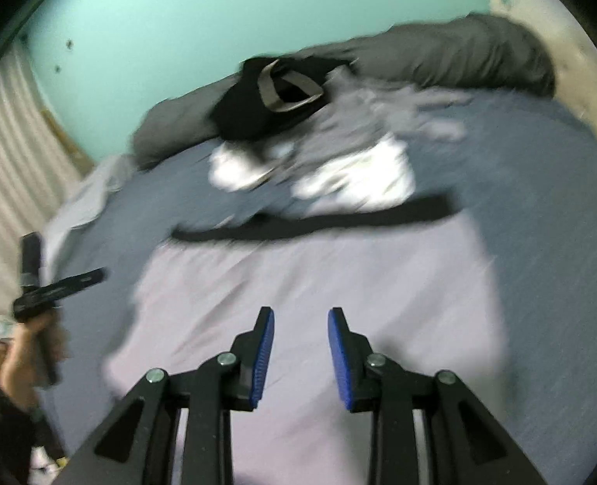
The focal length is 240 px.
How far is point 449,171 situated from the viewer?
32.0 centimetres

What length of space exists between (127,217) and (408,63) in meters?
1.02

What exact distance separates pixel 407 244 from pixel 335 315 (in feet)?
0.54

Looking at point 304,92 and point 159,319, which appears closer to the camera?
point 159,319

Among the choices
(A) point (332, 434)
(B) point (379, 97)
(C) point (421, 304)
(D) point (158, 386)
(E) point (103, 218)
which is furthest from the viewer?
(E) point (103, 218)

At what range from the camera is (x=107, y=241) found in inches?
24.92

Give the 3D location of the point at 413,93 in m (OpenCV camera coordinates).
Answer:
(0.321, -0.426, 0.522)

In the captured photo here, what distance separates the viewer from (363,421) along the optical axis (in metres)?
0.15

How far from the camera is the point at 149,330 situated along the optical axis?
27.7 centimetres

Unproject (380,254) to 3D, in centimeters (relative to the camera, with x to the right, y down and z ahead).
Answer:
(8.7, 1.3, 24.3)

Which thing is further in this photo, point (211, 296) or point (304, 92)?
point (304, 92)

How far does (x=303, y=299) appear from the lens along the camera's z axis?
0.787ft

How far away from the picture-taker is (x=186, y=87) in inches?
37.10

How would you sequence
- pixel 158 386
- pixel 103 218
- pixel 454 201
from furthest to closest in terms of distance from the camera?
1. pixel 103 218
2. pixel 454 201
3. pixel 158 386

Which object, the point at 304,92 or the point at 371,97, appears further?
the point at 371,97

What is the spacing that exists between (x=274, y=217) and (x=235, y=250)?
0.08 meters

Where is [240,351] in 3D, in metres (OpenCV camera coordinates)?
(-0.023, 0.044, 0.087)

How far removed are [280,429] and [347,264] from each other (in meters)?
0.18

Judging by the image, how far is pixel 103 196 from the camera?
36.97 inches

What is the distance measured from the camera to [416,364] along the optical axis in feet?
0.54

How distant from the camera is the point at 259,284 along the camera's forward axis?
0.28m

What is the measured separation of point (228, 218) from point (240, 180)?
0.352 ft

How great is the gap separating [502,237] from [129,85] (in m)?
1.72
